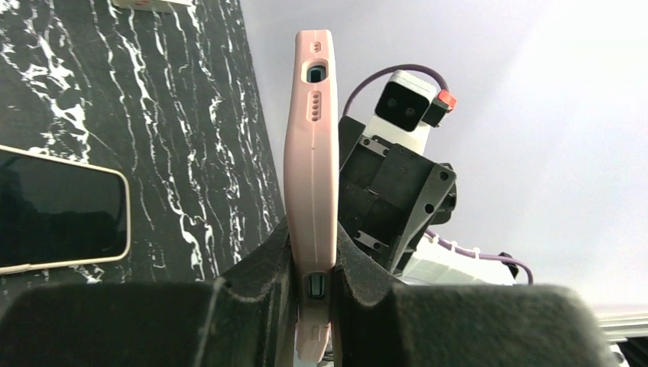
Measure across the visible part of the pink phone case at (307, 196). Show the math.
Actual size ≈ 1.4 cm
Edge pixels: (284, 196), (338, 196)
Apparent size = 338 - 284 = 54 px
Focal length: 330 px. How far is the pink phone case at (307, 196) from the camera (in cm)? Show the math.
Depth = focal length · actual size / apparent size = 330 · 1.4 / 54 = 8.6 cm
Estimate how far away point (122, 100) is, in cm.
31.8
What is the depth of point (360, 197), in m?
0.29
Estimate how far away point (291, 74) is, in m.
0.75
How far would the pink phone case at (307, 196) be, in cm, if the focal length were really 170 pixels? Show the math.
Depth = focal length · actual size / apparent size = 170 · 1.4 / 54 = 4.4 cm
